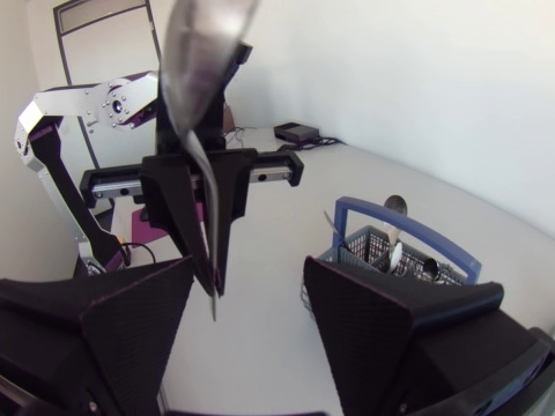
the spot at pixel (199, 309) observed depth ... 0.471 m
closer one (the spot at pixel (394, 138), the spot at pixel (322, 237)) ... the spot at pixel (322, 237)
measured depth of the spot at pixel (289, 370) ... 0.345 m
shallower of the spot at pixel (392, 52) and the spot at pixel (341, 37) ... the spot at pixel (392, 52)
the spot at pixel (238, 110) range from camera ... 2.143 m
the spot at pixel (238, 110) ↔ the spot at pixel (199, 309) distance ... 1.979 m
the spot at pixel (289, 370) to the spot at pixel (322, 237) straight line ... 0.329 m
